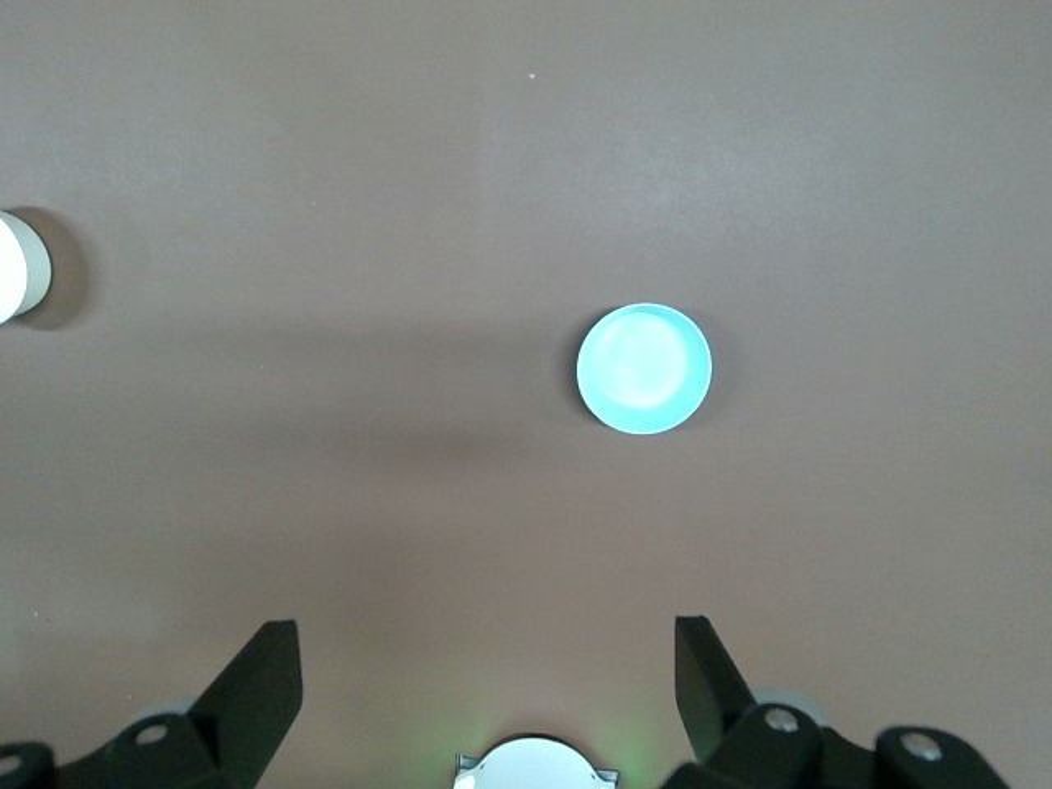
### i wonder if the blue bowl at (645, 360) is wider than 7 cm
Yes

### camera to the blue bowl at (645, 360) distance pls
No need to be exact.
Around 24 in

